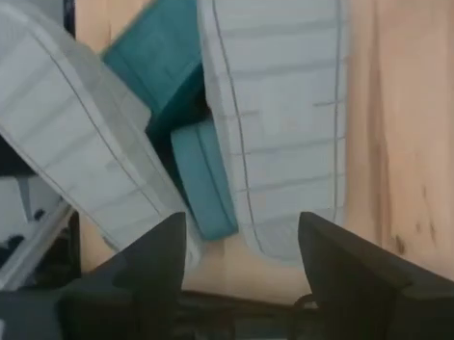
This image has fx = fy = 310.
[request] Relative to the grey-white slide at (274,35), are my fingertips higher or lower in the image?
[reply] Lower.
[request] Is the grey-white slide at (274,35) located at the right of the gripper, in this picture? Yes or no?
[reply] Yes.
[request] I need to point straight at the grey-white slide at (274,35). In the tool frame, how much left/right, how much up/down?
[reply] 2.4 cm right, 6.6 cm up.
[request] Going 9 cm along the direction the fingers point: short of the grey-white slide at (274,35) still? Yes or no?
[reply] Yes.
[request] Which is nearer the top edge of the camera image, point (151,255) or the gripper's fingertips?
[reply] The gripper's fingertips.
